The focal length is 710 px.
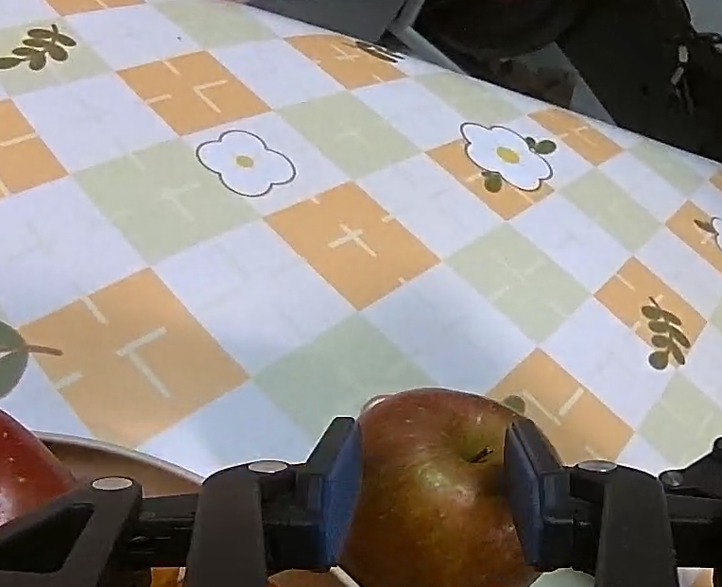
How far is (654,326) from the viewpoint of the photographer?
1.066 ft

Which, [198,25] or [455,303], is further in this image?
[198,25]

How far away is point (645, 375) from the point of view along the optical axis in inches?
11.77

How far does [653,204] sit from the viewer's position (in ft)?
1.335

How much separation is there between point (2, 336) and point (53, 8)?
0.202 m

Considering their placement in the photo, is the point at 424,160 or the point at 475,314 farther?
the point at 424,160

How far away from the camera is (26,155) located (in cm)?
25.2

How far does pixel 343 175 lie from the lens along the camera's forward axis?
1.031ft

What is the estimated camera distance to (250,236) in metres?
0.269

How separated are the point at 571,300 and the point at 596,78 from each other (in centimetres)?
106.3

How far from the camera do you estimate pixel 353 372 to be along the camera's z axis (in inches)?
9.65

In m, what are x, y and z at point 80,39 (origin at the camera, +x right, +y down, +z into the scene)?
(-0.139, -0.121, 0.311)

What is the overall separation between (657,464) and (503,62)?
1243 mm

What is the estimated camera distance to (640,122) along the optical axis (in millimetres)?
1206

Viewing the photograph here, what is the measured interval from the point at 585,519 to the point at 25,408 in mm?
161

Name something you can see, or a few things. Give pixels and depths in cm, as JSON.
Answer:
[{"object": "apple", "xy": [435, 510], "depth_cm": 15.9}, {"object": "tablecloth", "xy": [255, 217], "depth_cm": 27.7}]

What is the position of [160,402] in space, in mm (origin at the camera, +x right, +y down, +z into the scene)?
(-62, 34, 211)

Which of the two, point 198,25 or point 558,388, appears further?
point 198,25
